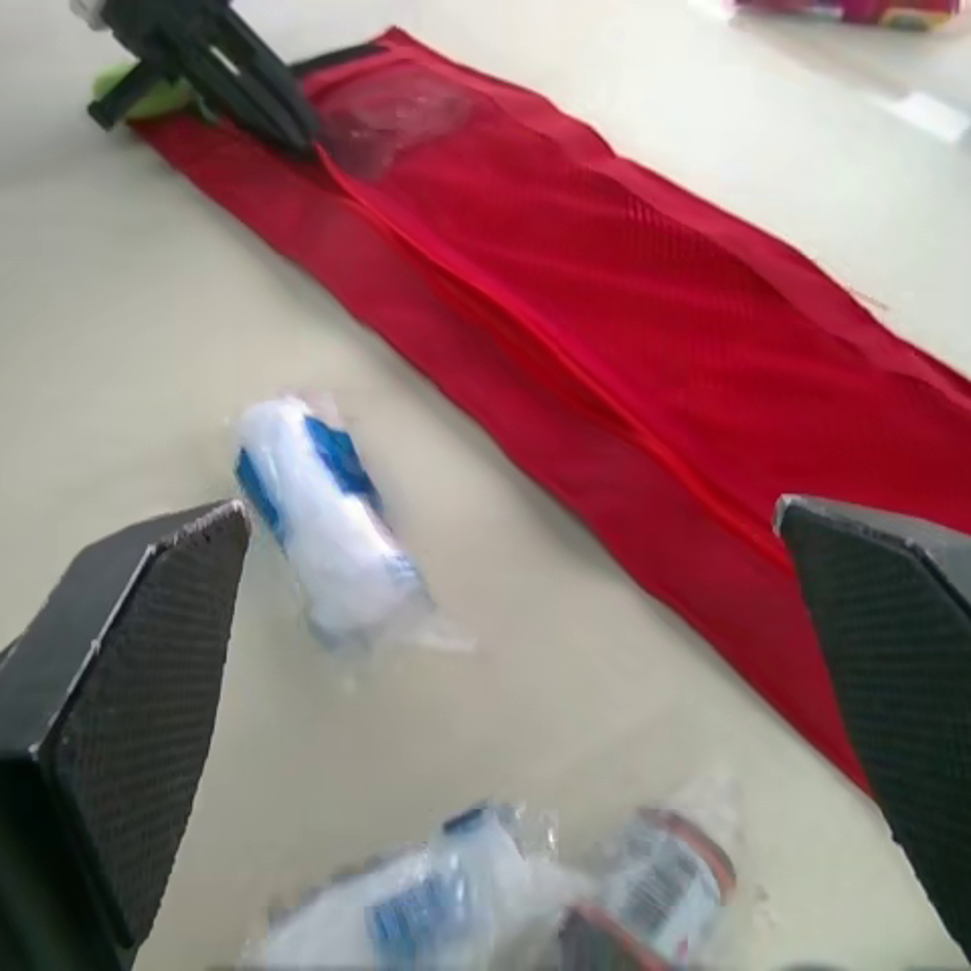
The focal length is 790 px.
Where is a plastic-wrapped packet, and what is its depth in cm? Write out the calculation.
Pixel: (300, 470)
Edge pixels: (256, 406), (395, 641)
Size in pixels = √((395 − 256)² + (641 − 406)²) = 273 px
Actual size ≈ 9.4 cm
Depth = focal length × actual size ÷ size in pixels = 790 × 9.4 ÷ 273 = 27.2 cm
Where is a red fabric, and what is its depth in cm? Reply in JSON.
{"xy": [660, 359], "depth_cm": 30.6}
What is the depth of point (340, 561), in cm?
24.6
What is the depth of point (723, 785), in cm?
21.7
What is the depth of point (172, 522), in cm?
8.8
